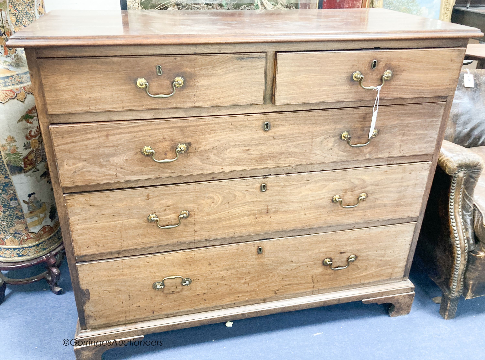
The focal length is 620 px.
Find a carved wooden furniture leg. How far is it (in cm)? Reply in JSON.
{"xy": [395, 303], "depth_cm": 184.3}
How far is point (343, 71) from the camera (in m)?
1.477
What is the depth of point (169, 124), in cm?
144.7
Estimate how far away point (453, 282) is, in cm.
178.9
